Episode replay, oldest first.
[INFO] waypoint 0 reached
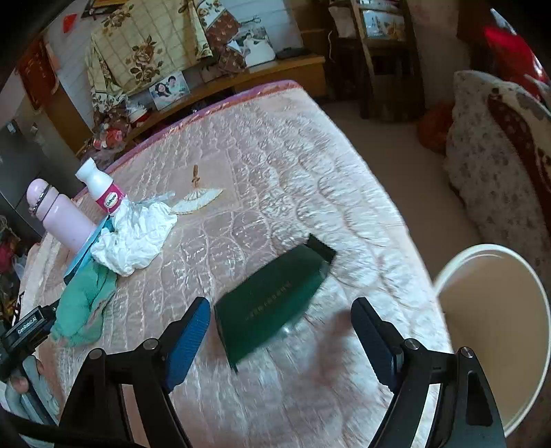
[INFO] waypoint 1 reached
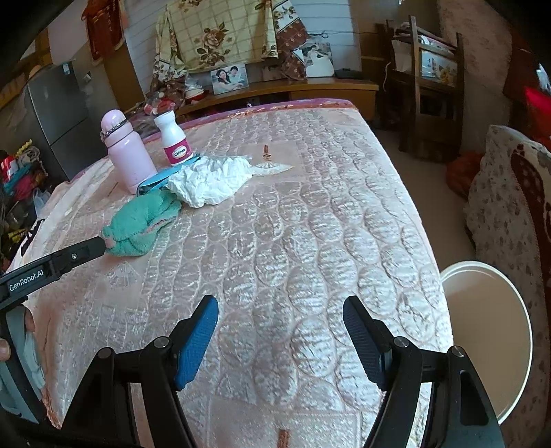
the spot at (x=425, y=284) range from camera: 5.7 inches
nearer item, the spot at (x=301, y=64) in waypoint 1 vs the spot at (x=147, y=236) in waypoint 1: The spot at (x=147, y=236) in waypoint 1
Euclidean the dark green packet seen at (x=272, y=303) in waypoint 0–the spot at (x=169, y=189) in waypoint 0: 9.3 inches
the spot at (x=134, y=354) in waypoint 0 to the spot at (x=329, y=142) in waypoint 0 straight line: 10.0 inches
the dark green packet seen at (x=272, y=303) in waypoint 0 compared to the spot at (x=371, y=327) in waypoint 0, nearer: The spot at (x=371, y=327) in waypoint 0
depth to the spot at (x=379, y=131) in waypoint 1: 50.1 inches
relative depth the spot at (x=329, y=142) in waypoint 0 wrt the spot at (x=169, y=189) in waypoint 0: -1.5 inches
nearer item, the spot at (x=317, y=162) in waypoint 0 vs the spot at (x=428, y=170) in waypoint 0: The spot at (x=317, y=162) in waypoint 0
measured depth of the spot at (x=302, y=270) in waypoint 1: 6.9 inches
